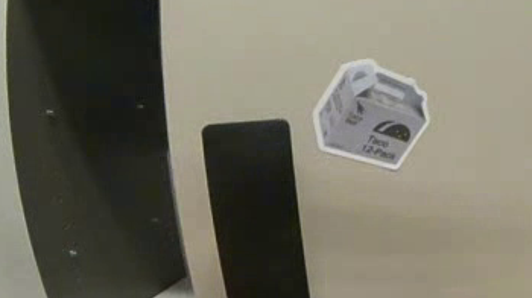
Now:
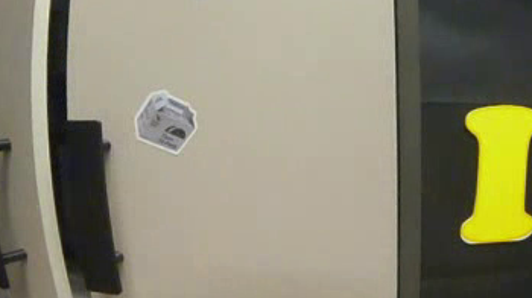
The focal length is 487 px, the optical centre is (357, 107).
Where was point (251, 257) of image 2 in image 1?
[491, 282]
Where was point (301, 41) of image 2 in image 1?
out of view
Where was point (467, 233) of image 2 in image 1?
out of view
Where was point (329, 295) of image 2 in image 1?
out of view
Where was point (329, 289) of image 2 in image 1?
out of view
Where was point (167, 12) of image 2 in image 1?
out of view
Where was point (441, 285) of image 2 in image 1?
out of view
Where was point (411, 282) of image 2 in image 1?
out of view
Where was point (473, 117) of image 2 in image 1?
out of view
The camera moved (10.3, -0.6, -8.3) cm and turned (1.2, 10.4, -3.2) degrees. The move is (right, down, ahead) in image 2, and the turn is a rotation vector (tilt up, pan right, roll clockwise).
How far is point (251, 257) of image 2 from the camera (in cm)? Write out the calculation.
Same point in image 1: (491, 282)
Lens distortion: too large to triangulate
Depth by eye ~ 34.6 cm
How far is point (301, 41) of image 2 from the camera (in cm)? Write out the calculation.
Same point in image 1: out of view, so can't triangulate
Depth by eye ~ 34.5 cm
